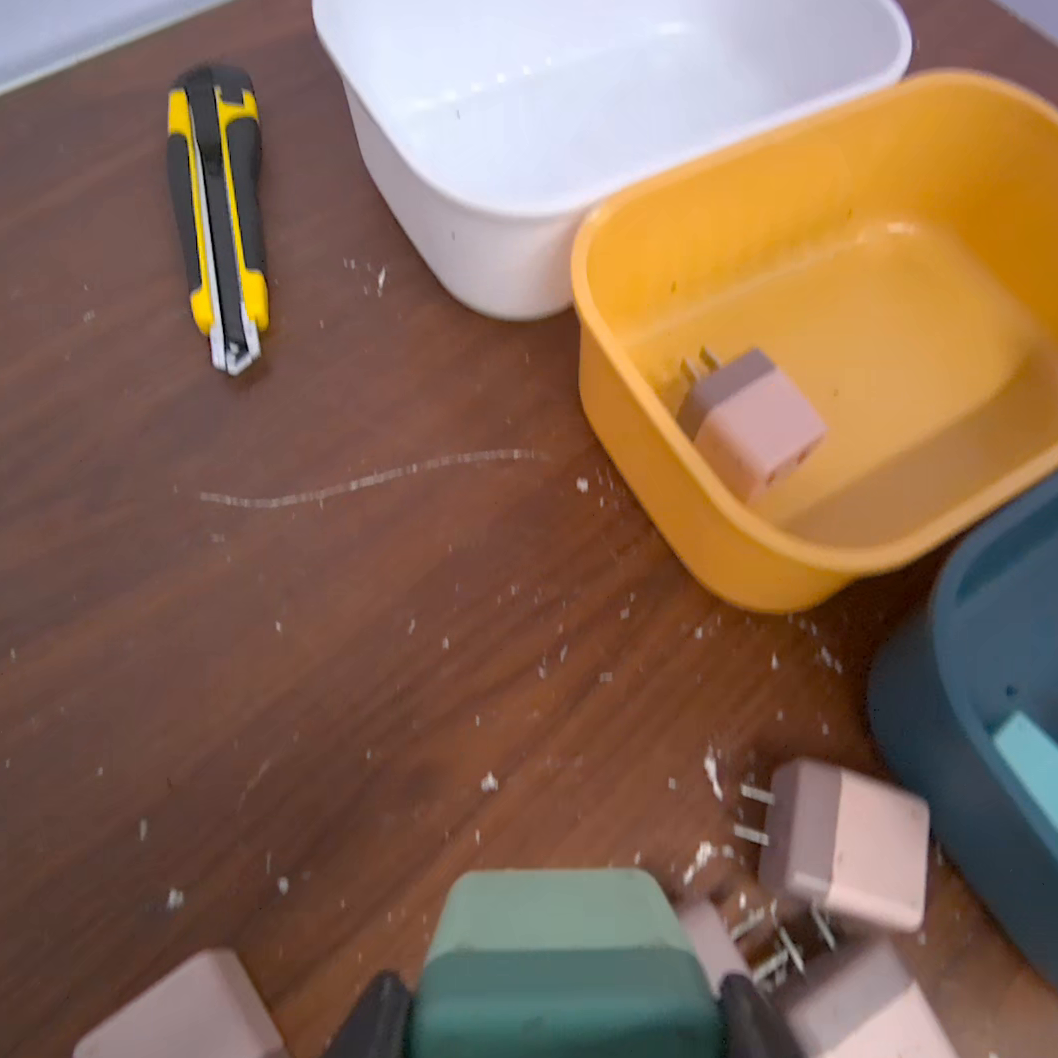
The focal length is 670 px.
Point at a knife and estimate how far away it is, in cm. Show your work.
Position in the image: (216, 210)
Edges: (175, 221), (262, 218)
Apparent size = √((262 − 175)² + (221 − 218)²) = 87 px
Physical size ≈ 3.7 cm
Distance = focal length × physical size ÷ apparent size = 670 × 3.7 ÷ 87 = 28.5 cm
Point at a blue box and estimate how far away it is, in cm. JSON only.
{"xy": [931, 677], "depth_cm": 20.1}
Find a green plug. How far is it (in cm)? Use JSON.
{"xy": [555, 948], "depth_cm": 8.6}
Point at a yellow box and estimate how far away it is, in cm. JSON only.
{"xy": [642, 293], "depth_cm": 29.1}
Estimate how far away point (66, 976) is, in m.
0.202
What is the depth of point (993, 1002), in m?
0.225
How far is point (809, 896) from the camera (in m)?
0.208
